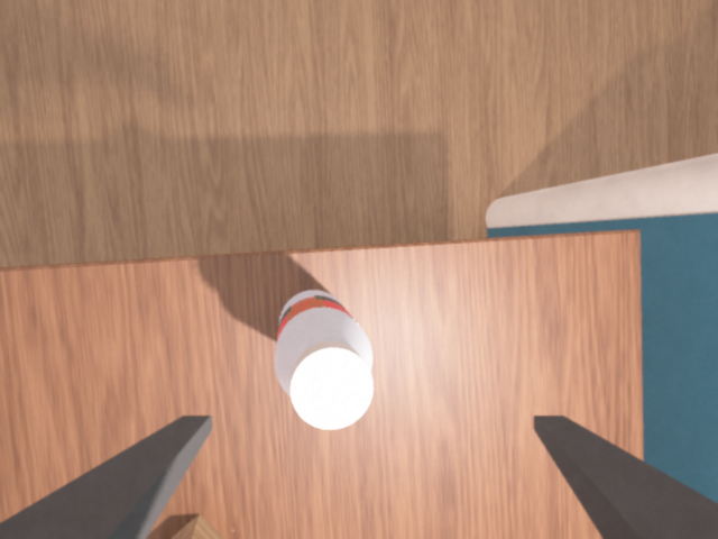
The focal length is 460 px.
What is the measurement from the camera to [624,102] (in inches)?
41.77

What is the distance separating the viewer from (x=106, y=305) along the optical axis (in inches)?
11.11

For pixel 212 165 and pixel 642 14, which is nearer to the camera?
pixel 212 165

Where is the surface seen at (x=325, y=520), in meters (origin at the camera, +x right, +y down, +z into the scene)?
(-0.022, 0.169, 0.311)

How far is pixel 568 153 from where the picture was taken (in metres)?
1.048

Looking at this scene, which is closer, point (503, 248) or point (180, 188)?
point (503, 248)

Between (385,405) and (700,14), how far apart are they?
50.79 inches

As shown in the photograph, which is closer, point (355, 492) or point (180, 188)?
point (355, 492)

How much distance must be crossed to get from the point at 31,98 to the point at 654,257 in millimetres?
1080

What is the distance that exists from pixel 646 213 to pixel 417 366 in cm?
42.9

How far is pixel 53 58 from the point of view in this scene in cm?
88.1

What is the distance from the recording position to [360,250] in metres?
0.304

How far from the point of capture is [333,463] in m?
0.310

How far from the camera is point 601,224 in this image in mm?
651

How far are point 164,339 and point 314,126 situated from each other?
29.72 inches

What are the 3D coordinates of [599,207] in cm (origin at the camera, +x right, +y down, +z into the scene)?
(34.0, -8.8, 65.1)

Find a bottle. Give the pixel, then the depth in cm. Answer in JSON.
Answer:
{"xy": [327, 365], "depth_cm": 16.8}

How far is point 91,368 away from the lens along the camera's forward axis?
0.929 ft
